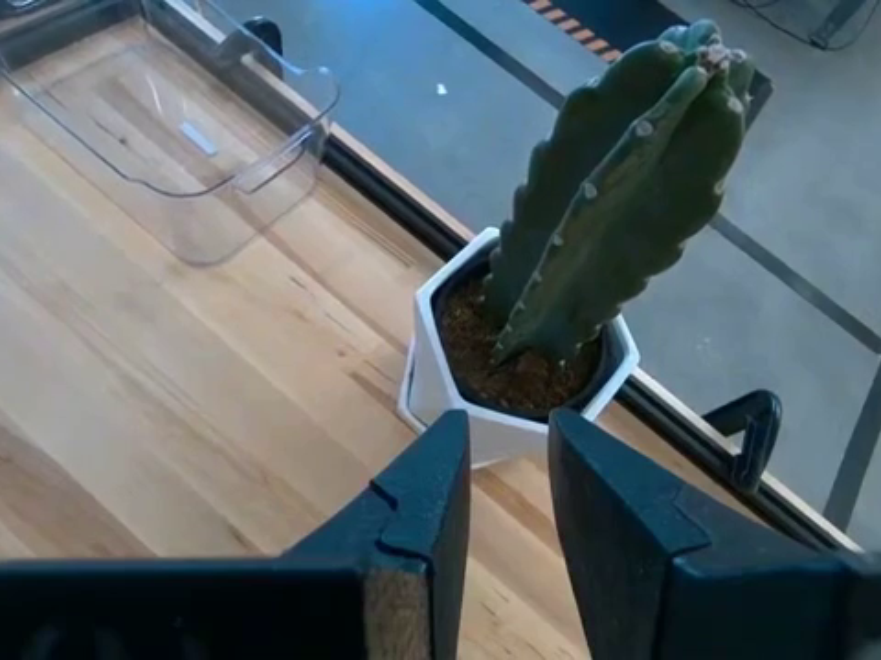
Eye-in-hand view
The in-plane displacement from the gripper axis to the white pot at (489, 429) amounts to 7 mm right and 124 mm down.
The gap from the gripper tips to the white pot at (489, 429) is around 250 mm.
